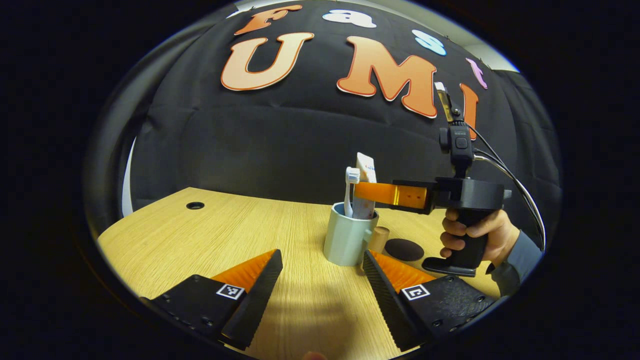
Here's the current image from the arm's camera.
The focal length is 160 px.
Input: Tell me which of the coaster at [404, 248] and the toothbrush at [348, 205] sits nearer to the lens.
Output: The toothbrush
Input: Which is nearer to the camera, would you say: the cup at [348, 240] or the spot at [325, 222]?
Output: The cup at [348, 240]
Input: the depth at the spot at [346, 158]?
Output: 482 millimeters
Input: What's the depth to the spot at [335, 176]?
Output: 501 millimeters
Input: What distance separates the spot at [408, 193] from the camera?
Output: 149 millimeters
